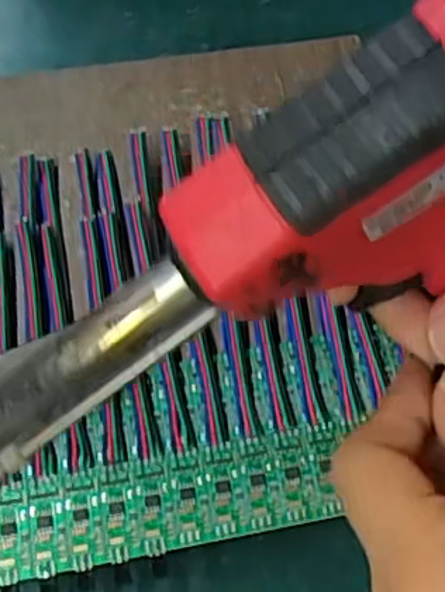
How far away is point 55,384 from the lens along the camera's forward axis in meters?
0.175

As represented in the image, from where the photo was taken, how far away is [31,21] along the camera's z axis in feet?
1.360

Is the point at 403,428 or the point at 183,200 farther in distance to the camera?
the point at 403,428

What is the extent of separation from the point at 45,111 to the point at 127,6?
0.339 feet

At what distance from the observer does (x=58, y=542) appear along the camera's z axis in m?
0.271

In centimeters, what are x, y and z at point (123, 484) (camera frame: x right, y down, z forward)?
(-3.3, 6.4, 27.8)

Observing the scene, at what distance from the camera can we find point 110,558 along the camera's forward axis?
26.8cm

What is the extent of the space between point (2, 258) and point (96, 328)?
6.16 inches

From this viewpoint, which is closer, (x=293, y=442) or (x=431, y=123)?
(x=431, y=123)

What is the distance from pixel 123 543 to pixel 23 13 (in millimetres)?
277

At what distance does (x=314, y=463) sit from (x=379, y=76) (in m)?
0.158

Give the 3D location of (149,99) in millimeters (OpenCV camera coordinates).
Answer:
(-30, -84, 348)

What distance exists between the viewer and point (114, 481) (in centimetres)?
27.8

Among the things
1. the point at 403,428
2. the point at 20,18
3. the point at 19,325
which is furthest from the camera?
the point at 20,18

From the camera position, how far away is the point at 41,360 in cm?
17.7

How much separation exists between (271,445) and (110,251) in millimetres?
96

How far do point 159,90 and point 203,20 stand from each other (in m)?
0.079

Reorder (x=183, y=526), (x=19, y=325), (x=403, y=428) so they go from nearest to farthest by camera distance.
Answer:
(x=403, y=428) → (x=183, y=526) → (x=19, y=325)

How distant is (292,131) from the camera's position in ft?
0.521

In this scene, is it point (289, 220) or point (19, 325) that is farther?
point (19, 325)

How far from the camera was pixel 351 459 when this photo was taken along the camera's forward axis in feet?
0.640

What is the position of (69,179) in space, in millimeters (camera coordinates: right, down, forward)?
(-62, -47, 333)

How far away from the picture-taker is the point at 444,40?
5.92 inches
